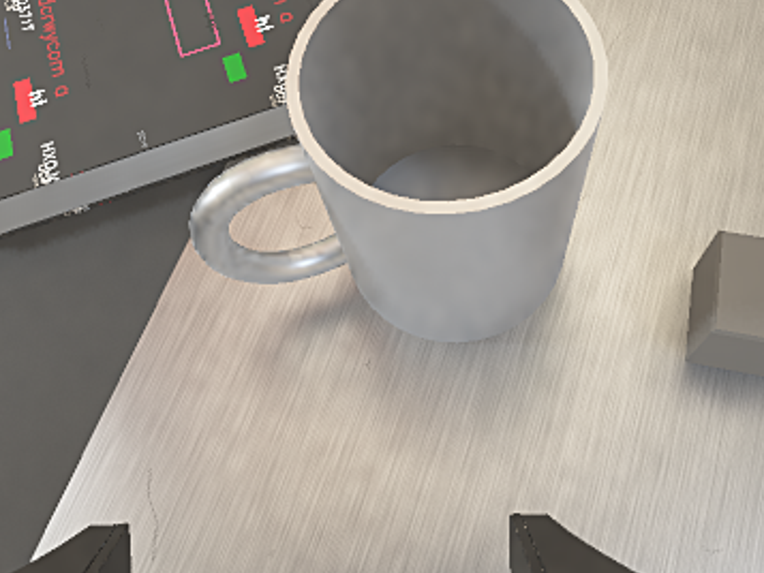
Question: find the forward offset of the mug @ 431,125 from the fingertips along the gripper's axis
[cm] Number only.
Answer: 12.2

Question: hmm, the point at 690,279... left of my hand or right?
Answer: right

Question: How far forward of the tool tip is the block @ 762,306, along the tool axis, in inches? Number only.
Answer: 2.5

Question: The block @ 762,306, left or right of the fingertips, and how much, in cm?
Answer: right: 11.7

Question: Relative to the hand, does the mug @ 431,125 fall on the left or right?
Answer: right

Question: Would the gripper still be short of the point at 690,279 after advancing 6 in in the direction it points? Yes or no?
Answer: No

